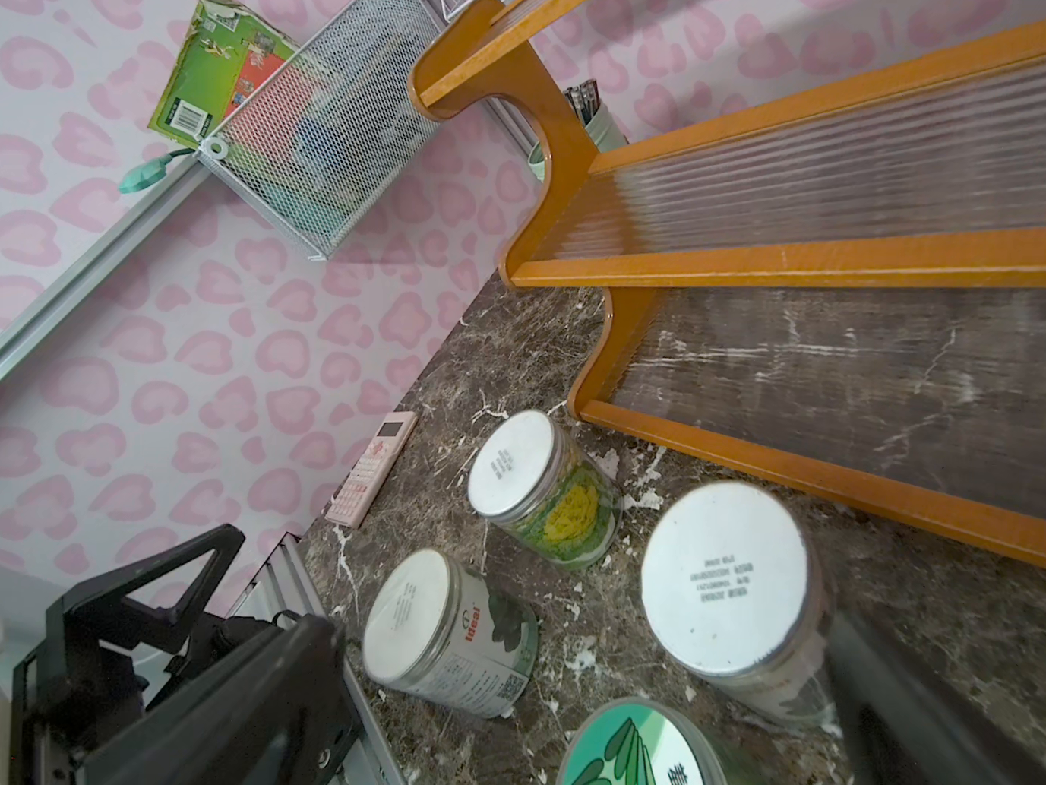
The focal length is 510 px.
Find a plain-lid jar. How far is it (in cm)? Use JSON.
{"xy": [736, 583], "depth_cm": 23.7}
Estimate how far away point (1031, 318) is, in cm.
32.0
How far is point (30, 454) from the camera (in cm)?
61.1
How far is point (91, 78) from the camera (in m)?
0.610
